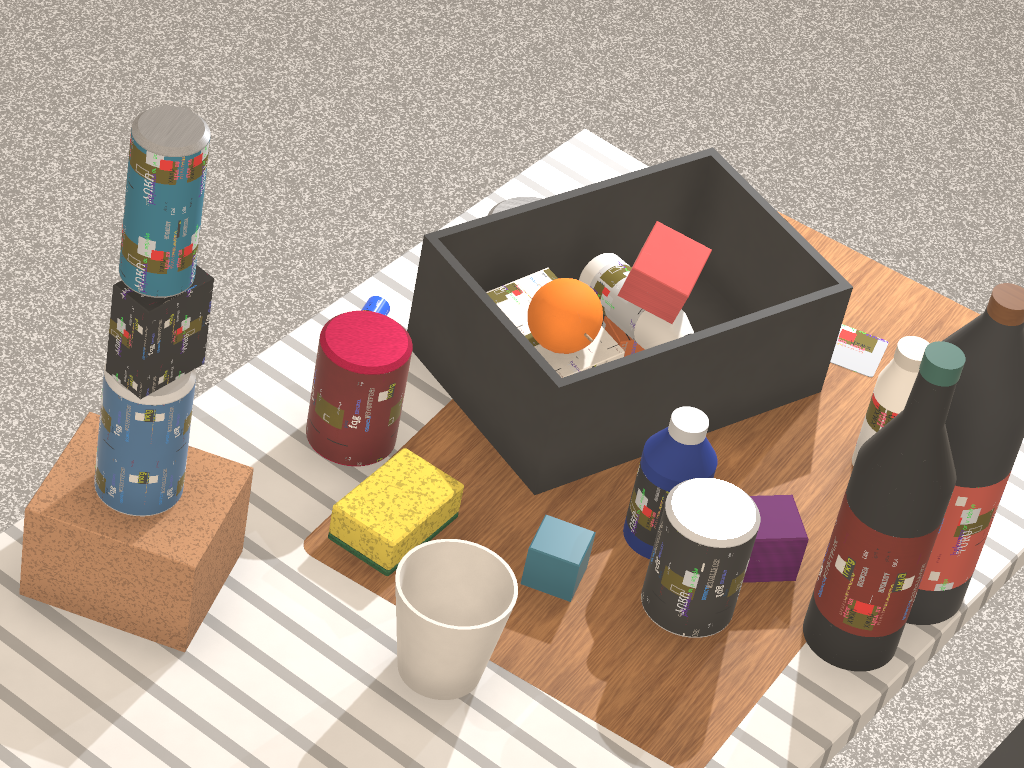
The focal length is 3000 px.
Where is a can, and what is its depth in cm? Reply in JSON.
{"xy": [700, 557], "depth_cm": 227.7}
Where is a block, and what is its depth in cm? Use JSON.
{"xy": [664, 272], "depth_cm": 245.6}
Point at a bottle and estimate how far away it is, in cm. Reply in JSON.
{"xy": [666, 471], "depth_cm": 233.8}
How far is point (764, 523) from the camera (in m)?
2.376
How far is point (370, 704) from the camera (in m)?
2.240
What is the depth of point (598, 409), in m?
2.402
